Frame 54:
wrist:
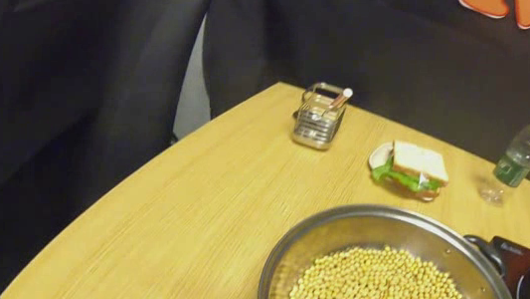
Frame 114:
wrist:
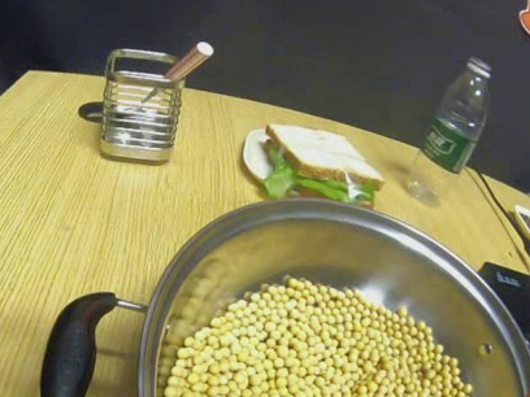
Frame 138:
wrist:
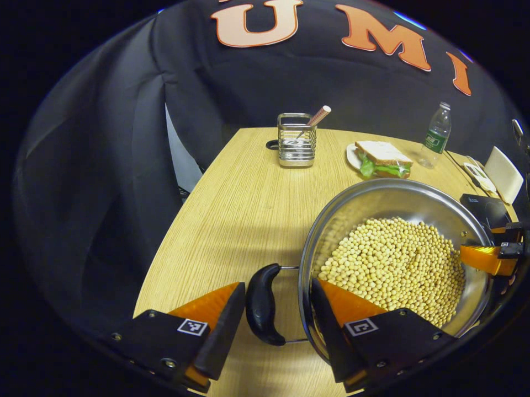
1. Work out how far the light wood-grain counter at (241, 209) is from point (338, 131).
40.1 centimetres.
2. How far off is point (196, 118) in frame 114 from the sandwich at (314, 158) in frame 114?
15.4 centimetres.
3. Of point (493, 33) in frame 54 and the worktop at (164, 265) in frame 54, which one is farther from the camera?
Point (493, 33) in frame 54.
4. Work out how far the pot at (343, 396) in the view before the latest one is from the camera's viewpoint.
21.9 centimetres.
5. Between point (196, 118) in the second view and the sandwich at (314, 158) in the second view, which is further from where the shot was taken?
Point (196, 118) in the second view.
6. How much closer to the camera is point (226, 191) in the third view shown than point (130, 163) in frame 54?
54.1 centimetres.
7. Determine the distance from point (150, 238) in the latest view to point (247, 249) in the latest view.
51.0 centimetres.
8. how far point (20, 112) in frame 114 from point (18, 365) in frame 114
30.4 centimetres.
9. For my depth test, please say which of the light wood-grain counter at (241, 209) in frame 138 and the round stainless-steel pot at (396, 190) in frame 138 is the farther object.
The light wood-grain counter.
